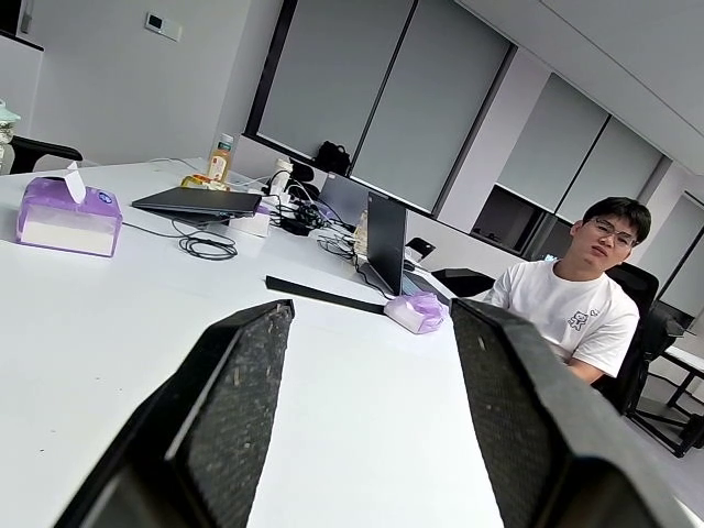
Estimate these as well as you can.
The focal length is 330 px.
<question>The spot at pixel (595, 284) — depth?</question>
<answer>The camera is 114.1 centimeters from the spot at pixel (595, 284).</answer>
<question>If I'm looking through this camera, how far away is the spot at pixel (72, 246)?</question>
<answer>It's roughly 42.9 centimeters from the lens.</answer>
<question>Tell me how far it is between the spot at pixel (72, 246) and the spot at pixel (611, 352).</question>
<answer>approx 136.6 centimeters</answer>
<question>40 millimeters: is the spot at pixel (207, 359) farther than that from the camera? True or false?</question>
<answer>True</answer>
